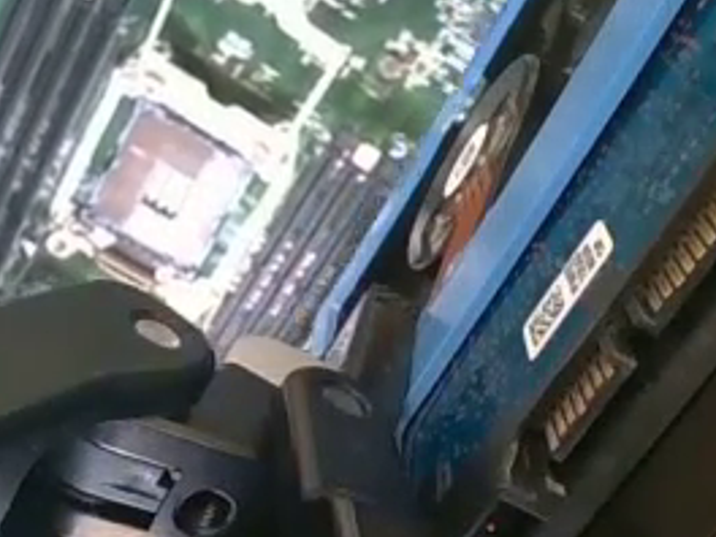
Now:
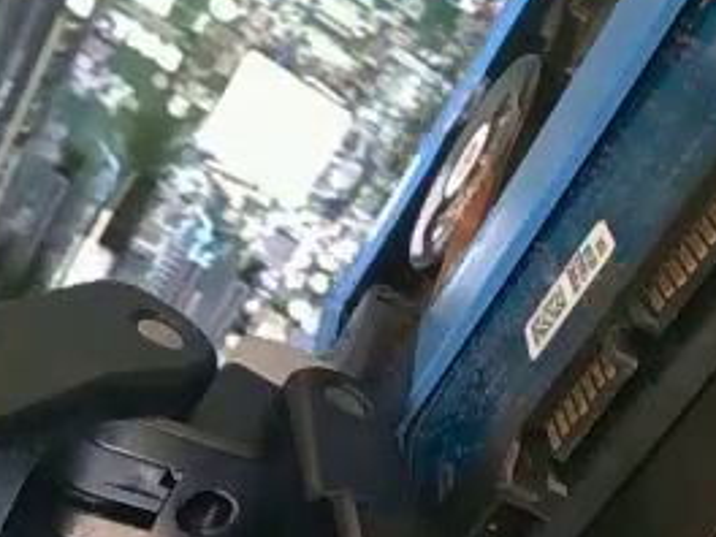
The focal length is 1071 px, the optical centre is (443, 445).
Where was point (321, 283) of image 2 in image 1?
hidden
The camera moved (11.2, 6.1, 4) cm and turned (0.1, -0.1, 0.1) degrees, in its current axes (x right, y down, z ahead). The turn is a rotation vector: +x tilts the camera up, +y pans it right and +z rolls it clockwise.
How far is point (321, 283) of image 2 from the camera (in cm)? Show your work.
Match in image 1: hidden, so can't triangulate
Estimated depth: about 45.0 cm
